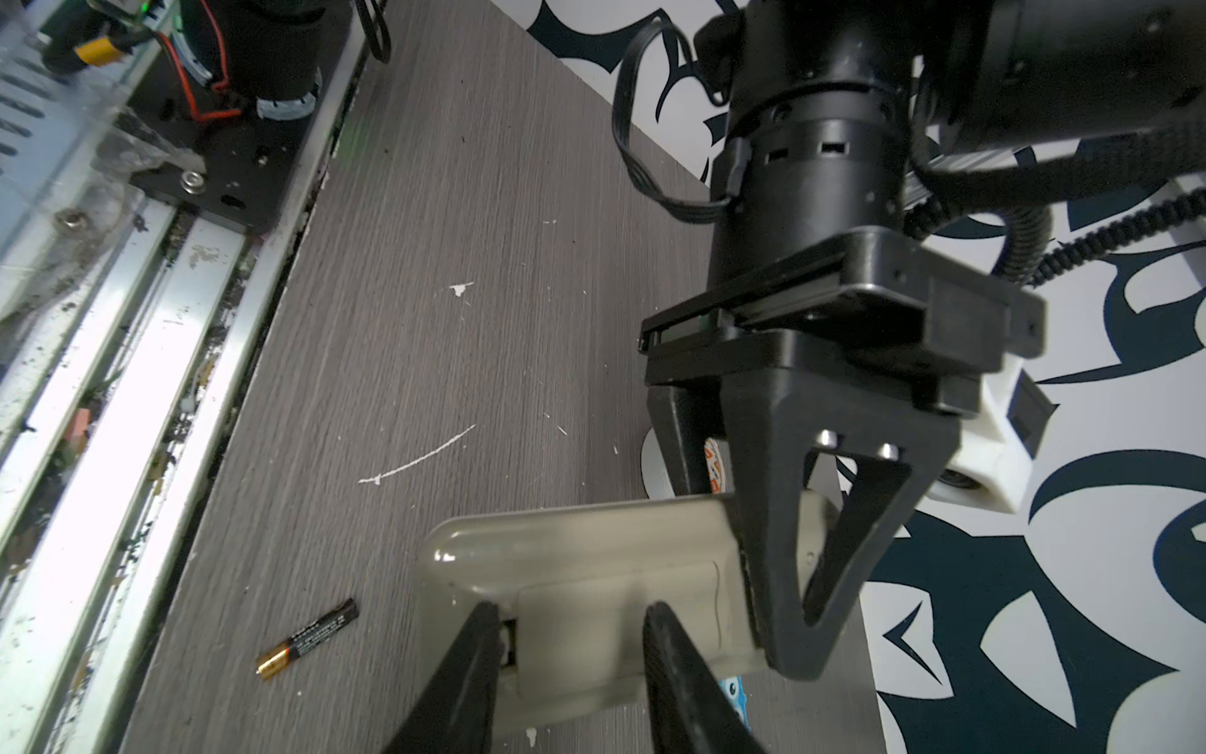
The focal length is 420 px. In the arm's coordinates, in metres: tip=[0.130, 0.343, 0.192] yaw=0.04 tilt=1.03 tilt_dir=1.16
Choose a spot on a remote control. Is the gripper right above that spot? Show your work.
Remote control: at (588, 555)
Going straight down, the gripper lands at: (558, 622)
Offset right in the picture ~ 0.007 m
Offset up in the picture ~ 0.014 m
Picture right, in the arm's axes = (cos(yaw), sin(yaw)) = (cos(0.04), sin(0.04)) = (0.999, 0.040)
Picture up, in the arm's axes = (-sin(yaw), cos(yaw)) = (-0.040, 0.999)
Move = offset right * picture right + offset up * picture up = 0.007 * (0.999, 0.040) + 0.014 * (-0.040, 0.999) = (0.006, 0.014) m
Target = tip + move = (0.130, 0.343) + (0.006, 0.014) = (0.136, 0.357) m
Distance to move = sqrt(0.006**2 + 0.014**2) = 0.015 m
Lined up (within 0.02 m)? 0.015 < 0.02, so yes
